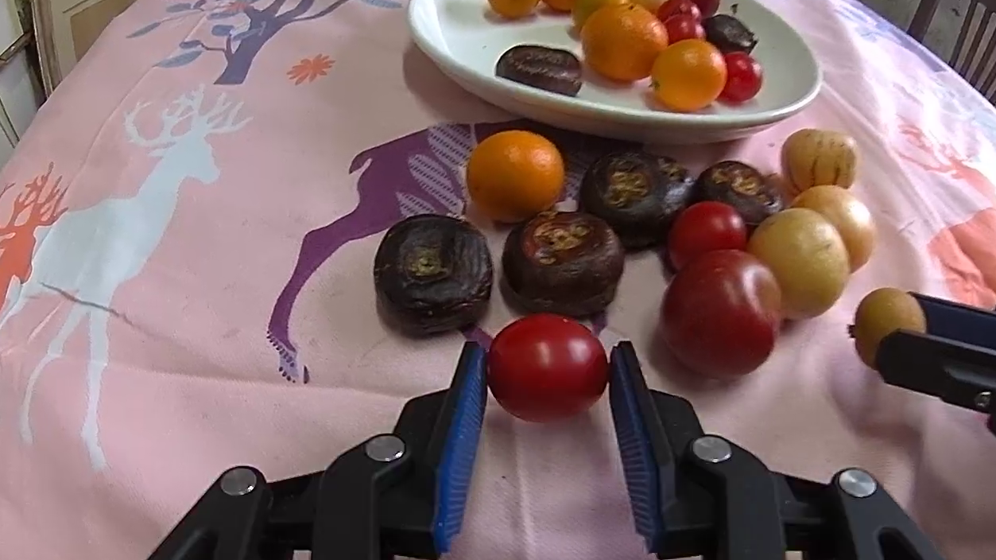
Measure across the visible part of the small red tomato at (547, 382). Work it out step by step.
True size ≈ 2.8 cm
Opposite edges: (547, 313), (547, 421)
Apparent size = 421 - 313 = 108 px
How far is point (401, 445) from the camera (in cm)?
7.8
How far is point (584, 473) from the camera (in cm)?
12.9
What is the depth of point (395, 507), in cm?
6.8
